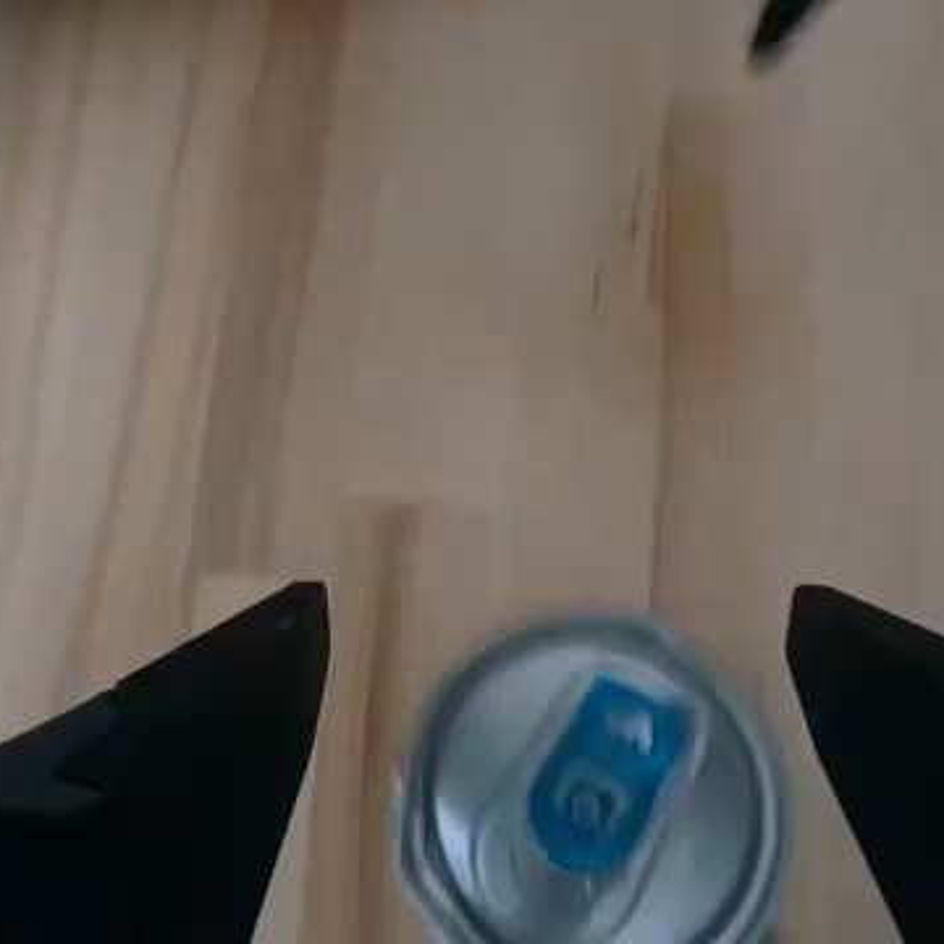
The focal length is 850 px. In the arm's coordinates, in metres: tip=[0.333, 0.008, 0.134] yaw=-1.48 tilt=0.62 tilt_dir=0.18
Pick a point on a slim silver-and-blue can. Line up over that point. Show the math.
Slim silver-and-blue can: at (593, 785)
Spot straight below the gripper: (568, 632)
Offset right in the picture ≈ 0.003 m
Offset up in the picture ≈ -0.019 m
Picture right, in the arm's axes = (cos(yaw), sin(yaw)) = (cos(-1.48), sin(-1.48)) = (0.091, -0.996)
Picture up, in the arm's axes = (-sin(yaw), cos(yaw)) = (0.996, 0.091)
Move = offset right × picture right + offset up × picture up = 0.003 × (0.091, -0.996) + (-0.019) × (0.996, 0.091) = (-0.019, -0.005) m
Goal = tip + move = (0.333, 0.008) + (-0.019, -0.005) = (0.314, 0.003) m
Distance to move = √((-0.019)² + (-0.005)²) = 0.01965 m
Lined up before the move (within 0.02 m)? 0.01965 < 0.02, so yes
